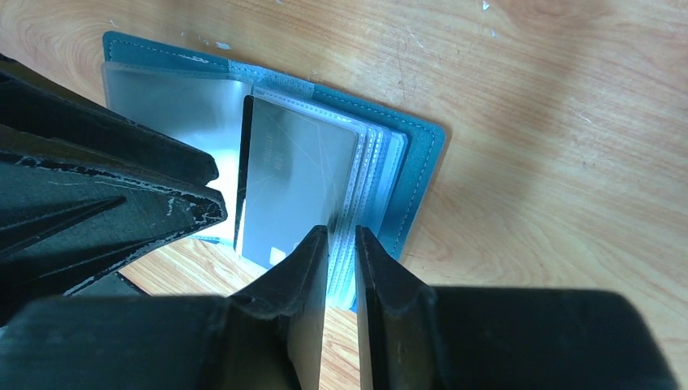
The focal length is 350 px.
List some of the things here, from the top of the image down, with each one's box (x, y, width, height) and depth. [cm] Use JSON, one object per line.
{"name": "blue card holder wallet", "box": [103, 32, 342, 228], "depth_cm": 13.5}
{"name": "gray plastic card", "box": [236, 98, 122, 170], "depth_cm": 15.0}

